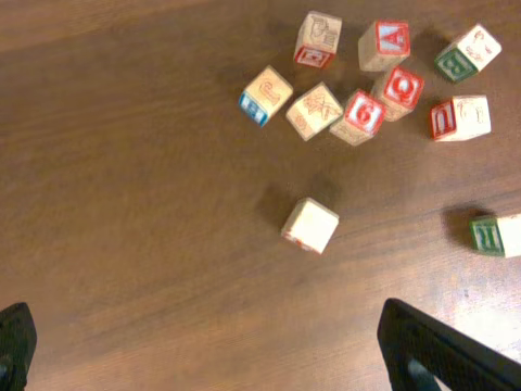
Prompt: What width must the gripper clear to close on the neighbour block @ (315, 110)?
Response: about 4.0 centimeters

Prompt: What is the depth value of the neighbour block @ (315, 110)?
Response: about 30.1 centimeters

